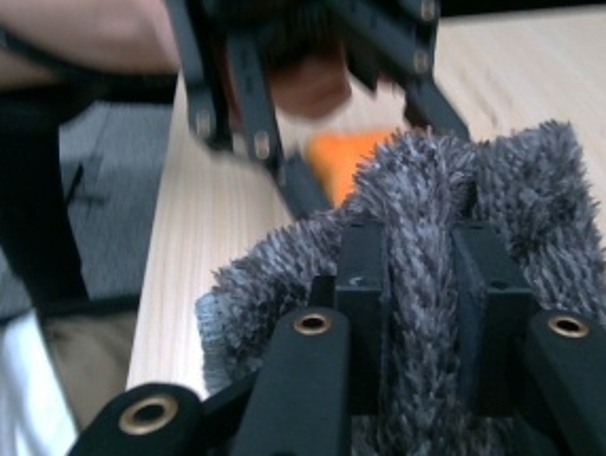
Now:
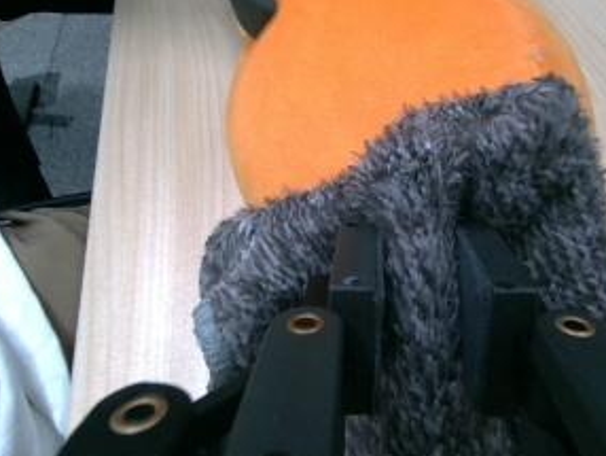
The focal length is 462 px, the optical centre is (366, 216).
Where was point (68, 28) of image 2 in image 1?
[115, 115]
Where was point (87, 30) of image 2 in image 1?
[132, 117]
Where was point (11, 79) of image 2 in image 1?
[59, 160]
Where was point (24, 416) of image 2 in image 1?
out of view
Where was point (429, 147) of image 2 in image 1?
moved
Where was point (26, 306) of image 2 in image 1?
[61, 424]
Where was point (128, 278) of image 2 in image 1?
hidden
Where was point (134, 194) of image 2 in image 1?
[170, 338]
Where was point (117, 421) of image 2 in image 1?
on the gripper
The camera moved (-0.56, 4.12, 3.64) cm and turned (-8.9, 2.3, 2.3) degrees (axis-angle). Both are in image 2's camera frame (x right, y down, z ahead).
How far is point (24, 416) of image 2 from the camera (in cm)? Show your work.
Match in image 1: out of view, so can't triangulate
Depth by eye: about 21.9 cm
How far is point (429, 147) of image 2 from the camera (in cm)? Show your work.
Match in image 1: it moved, so can't triangulate
Depth by eye: about 8.7 cm
